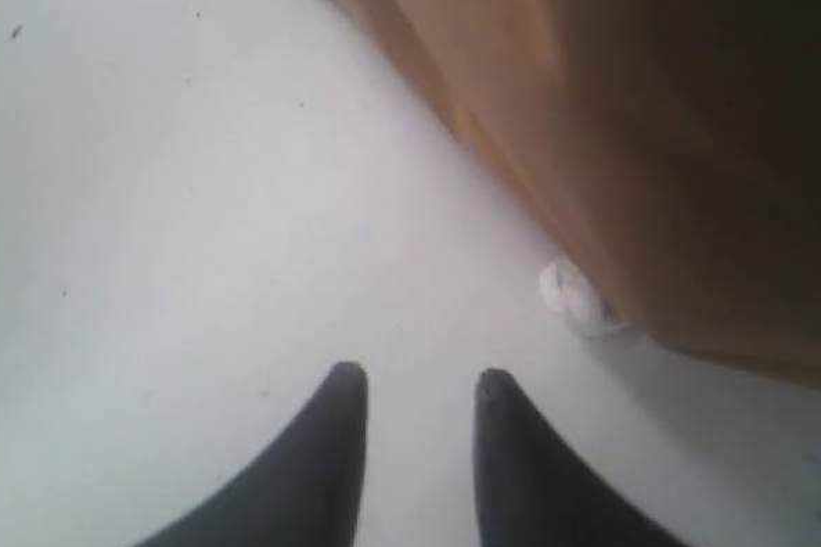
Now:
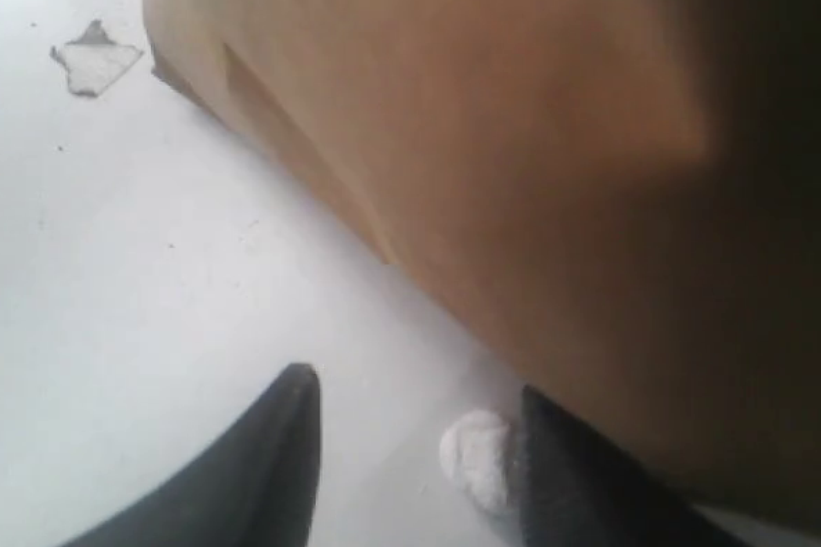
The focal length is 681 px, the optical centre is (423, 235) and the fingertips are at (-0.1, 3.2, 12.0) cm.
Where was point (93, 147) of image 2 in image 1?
[224, 12]
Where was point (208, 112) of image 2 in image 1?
out of view
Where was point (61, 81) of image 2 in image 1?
out of view
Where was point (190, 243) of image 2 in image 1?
[311, 102]
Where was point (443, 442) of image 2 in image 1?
[542, 277]
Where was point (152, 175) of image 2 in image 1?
[276, 38]
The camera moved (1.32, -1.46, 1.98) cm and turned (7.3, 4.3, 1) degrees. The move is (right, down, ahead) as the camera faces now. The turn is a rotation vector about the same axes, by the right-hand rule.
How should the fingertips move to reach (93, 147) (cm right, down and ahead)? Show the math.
Match in image 1: (224, 12)
Lens distortion: small
With the camera's turn undone = (224, 12) rotated by (-7.3, -4.3, -1) degrees = (172, 104)
Disparity in x = 172 − 93 = 79 px
Pixels from centre = 172 − 423 = -251 px
Depth = (focal length × move right − pixels from centre × move ahead) ÷ disparity = (681 × 1.32 − (-251) × 1.98) ÷ 79 = (898.92 − (-496.98)) ÷ 79 = 1395.9 ÷ 79 = 17.7 cm
Right of the camera = (x − centre x) × depth ÷ focal length = (93 − 423) × 17.7 ÷ 681 = -8.6 cm
Down from the camera = (y − centre y) × depth ÷ focal length = (147 − 235) × 17.7 ÷ 681 = -2.3 cm
From the fingertips = (right, down, depth) − fingertips = (-8.6, -2.3, 17.7) − (-0.1, 3.2, 12.0) = (-8.5, -5.5, 5.7) cm
Between the fingers? no
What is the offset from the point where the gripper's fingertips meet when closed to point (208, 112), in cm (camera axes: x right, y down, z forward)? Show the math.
Match in image 1: out of view, so can't triangulate
Depth by eye ≈ 17.9 cm
Right of the camera = (x − centre x) × depth ÷ focal length = (208 − 423) × 17.9 ÷ 681 = -5.7 cm
Down from the camera = (y − centre y) × depth ÷ focal length = (112 − 235) × 17.9 ÷ 681 = -3.2 cm
From the fingertips = (right, down, depth) − fingertips = (-5.7, -3.2, 17.9) − (-0.1, 3.2, 12.0) = (-5.6, -6.4, 5.9) cm
Between the fingers? no
